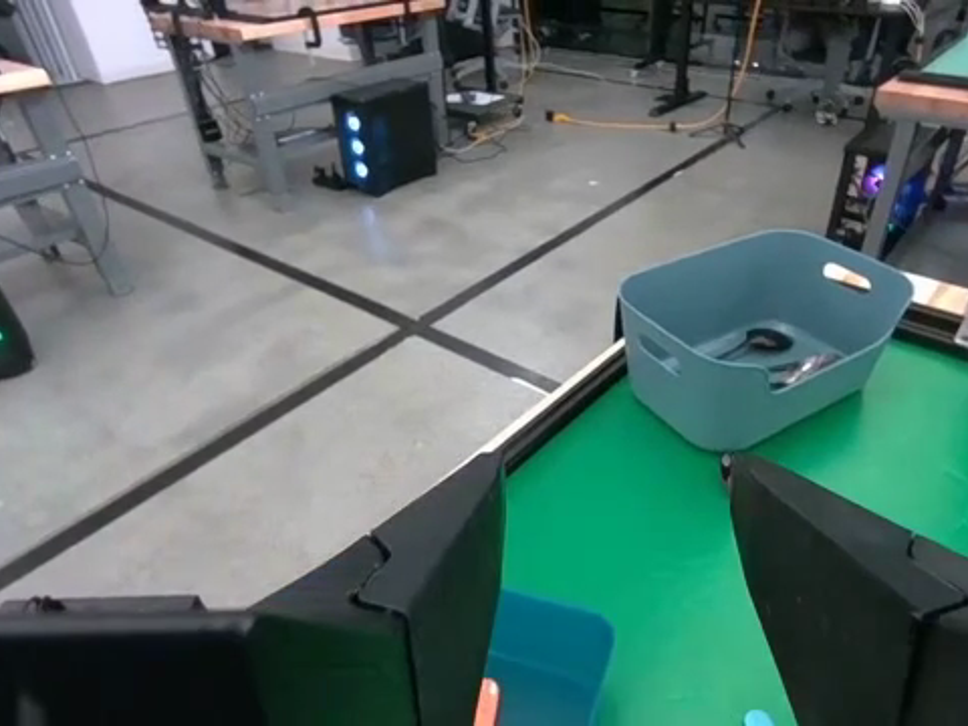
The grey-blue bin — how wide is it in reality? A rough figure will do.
29 cm.
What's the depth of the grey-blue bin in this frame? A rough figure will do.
75 cm.
